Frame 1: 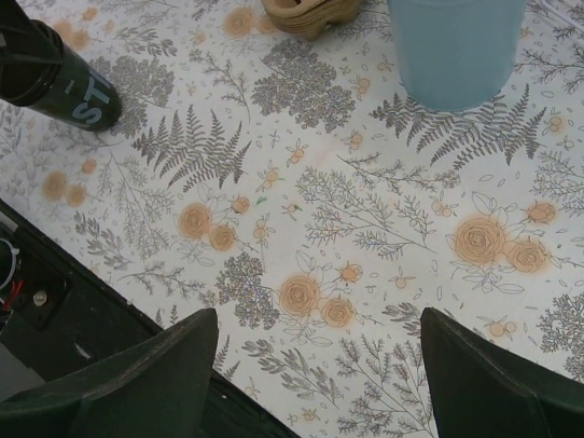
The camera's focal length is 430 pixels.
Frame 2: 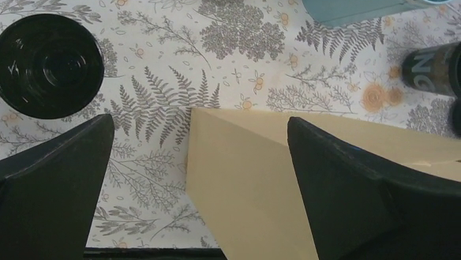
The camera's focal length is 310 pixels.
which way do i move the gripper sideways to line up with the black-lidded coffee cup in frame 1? left
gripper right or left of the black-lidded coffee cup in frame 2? left
